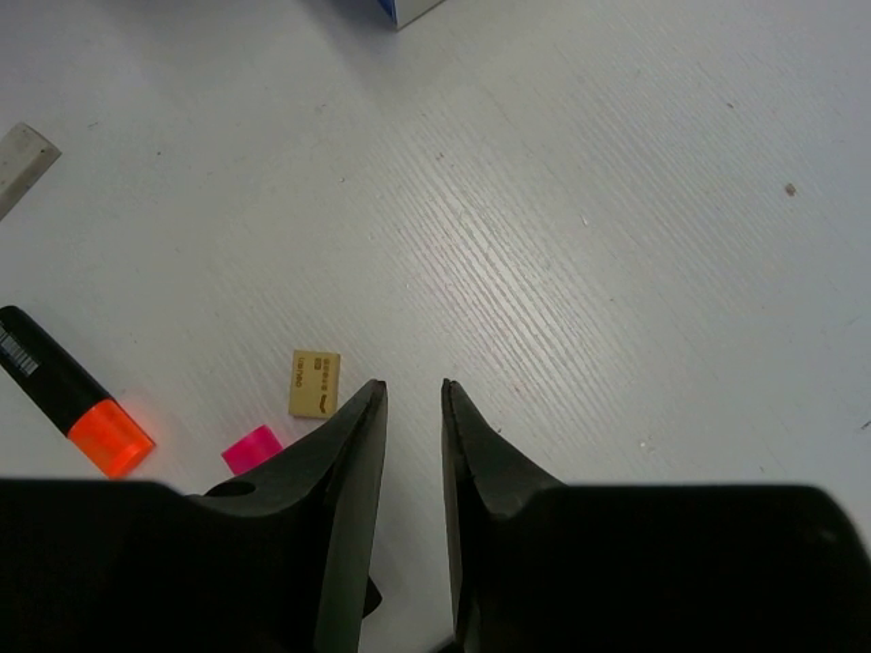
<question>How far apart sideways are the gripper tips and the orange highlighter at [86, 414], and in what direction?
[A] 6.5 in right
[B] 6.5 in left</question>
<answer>[B] 6.5 in left</answer>
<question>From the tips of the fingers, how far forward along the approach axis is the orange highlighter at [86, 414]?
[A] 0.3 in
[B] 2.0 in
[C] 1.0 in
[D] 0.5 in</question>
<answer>[B] 2.0 in</answer>
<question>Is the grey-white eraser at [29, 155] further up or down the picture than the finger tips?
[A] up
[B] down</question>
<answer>[A] up</answer>
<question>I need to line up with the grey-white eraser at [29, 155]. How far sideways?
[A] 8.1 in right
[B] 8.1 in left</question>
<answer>[B] 8.1 in left</answer>
